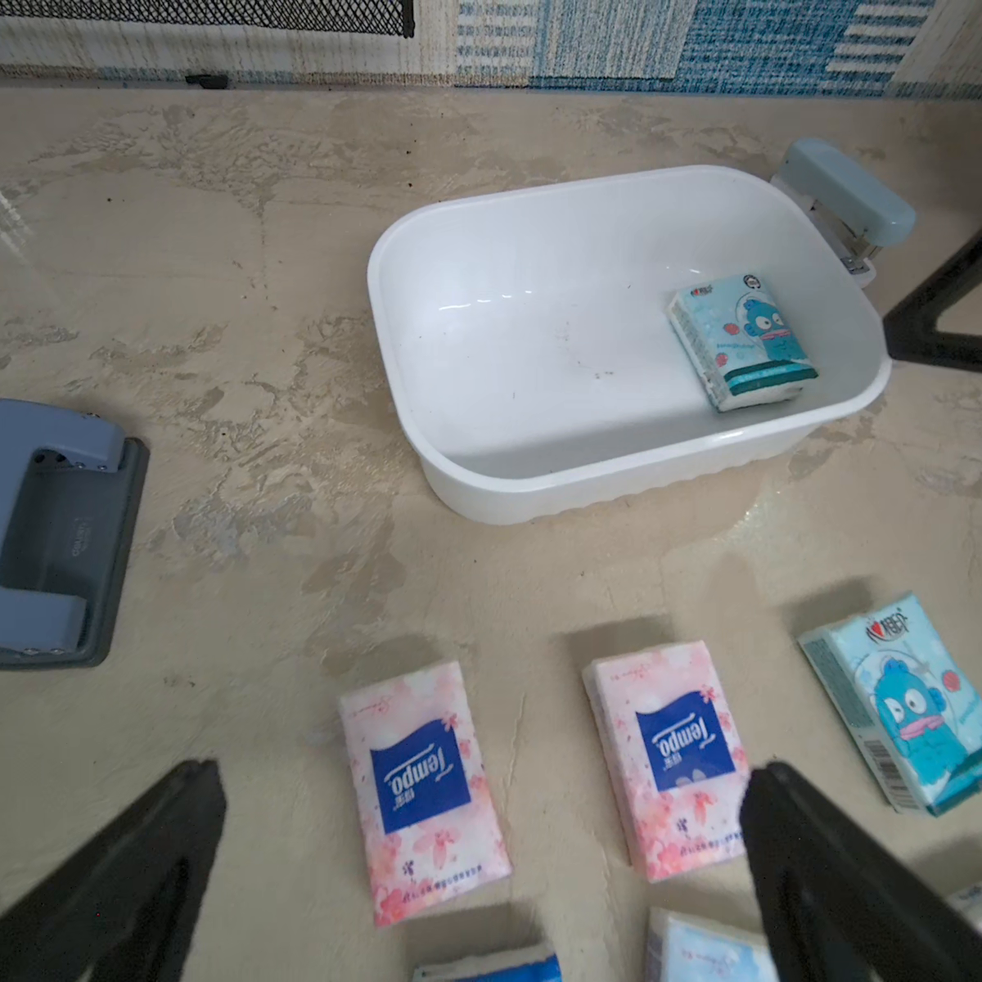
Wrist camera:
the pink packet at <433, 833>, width approximately 0.046 meters
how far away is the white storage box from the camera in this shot approximately 0.314 meters
